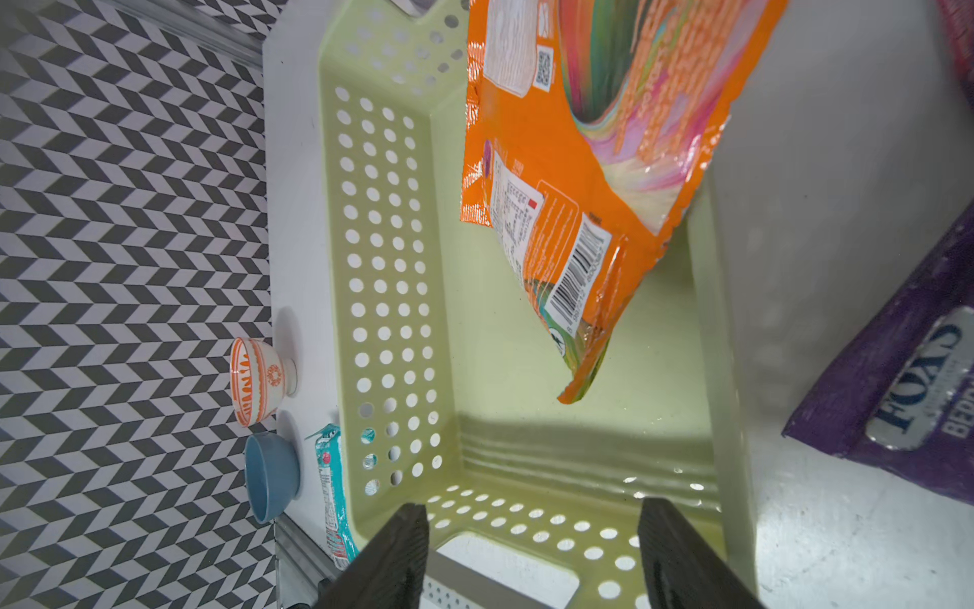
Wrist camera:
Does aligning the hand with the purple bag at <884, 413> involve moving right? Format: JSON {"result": true}
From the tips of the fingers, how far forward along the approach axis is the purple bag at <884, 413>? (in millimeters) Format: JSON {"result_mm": 28}
